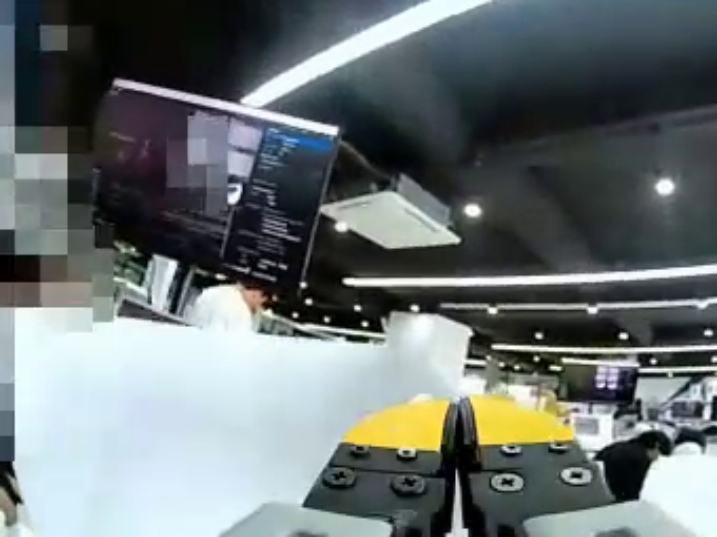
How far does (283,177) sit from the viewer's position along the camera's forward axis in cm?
87.5

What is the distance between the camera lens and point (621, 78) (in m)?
1.979

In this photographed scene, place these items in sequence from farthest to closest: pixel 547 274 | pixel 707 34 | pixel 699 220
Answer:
pixel 547 274 → pixel 699 220 → pixel 707 34

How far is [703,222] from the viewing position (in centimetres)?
281.1

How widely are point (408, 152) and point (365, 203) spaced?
0.523 m

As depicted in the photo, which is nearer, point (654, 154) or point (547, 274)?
point (654, 154)

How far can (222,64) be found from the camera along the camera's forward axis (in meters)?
2.952

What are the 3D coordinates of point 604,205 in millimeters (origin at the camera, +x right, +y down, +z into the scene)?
(1928, -466, 3099)

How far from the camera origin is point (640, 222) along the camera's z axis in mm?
3147

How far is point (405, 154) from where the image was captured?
3.343 meters

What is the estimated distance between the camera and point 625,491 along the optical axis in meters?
1.901

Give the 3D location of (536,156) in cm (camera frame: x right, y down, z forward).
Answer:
(123.6, -77.3, 285.0)

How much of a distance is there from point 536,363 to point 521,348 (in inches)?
14.15

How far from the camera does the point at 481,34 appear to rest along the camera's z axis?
81.80 inches

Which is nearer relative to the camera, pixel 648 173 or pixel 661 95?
pixel 661 95

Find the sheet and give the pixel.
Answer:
(182,445)

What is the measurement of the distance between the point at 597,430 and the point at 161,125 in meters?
3.346

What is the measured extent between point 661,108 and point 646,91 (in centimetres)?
18.0
